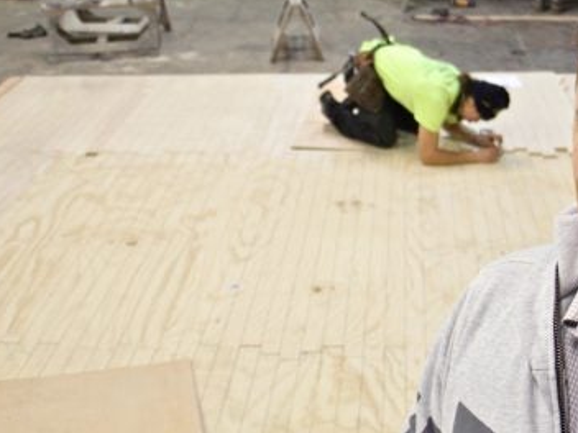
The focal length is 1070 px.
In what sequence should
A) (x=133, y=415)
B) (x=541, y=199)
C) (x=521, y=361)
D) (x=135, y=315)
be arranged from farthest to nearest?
(x=541, y=199) → (x=135, y=315) → (x=133, y=415) → (x=521, y=361)

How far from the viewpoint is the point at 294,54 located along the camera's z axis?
8.97m

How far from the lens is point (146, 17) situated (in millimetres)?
9476

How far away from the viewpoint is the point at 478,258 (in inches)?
185

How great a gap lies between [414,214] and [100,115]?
2477 mm

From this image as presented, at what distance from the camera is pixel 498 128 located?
20.6 ft

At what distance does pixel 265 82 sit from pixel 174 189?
1.97 metres

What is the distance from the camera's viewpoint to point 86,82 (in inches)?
299

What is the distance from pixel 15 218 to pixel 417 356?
2279 mm

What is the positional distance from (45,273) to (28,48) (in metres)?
5.23

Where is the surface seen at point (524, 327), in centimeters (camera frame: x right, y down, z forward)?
(36, 17, 165)

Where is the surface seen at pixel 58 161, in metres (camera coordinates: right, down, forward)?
(-1.26, -0.31, 6.06)

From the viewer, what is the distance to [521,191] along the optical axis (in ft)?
17.8

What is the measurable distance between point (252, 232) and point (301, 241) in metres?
0.26

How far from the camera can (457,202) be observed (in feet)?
17.5

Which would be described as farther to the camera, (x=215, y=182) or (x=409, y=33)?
(x=409, y=33)

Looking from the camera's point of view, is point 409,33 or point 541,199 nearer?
point 541,199

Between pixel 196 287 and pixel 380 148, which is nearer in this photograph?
pixel 196 287

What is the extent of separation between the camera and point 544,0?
34.6ft

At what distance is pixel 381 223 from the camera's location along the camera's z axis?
511 centimetres

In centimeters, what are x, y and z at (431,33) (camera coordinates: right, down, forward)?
(130, -168, 972)

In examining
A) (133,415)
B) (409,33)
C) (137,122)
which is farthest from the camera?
(409,33)

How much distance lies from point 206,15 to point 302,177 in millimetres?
5341
